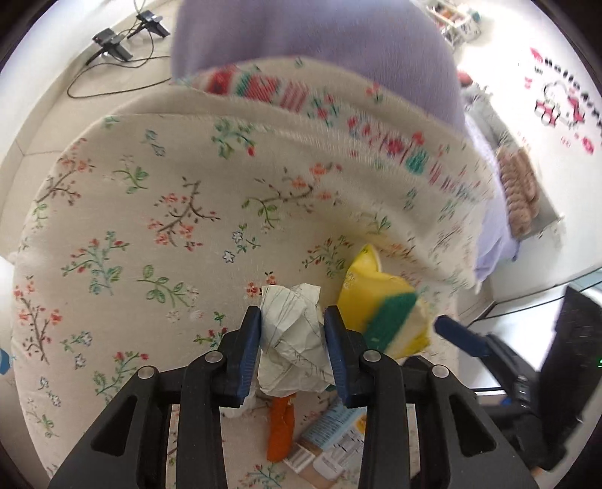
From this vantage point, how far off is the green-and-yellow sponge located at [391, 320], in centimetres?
14.5
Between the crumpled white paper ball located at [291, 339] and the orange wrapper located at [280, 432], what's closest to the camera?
crumpled white paper ball
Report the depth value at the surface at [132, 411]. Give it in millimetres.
47
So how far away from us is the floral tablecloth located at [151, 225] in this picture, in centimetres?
15.1
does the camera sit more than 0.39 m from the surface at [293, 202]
no
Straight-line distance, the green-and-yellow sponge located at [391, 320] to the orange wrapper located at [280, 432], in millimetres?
124
